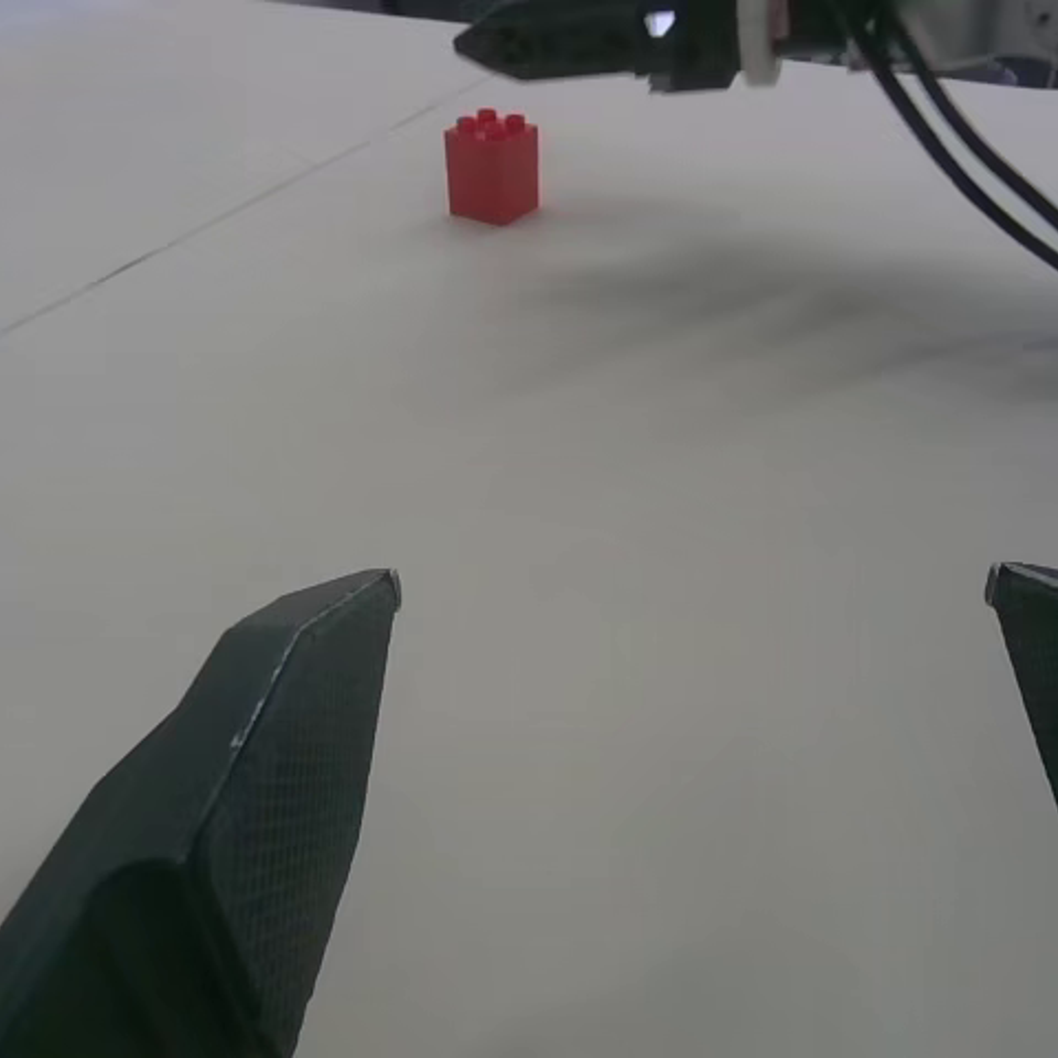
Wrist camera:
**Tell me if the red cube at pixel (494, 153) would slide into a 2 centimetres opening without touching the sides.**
No.

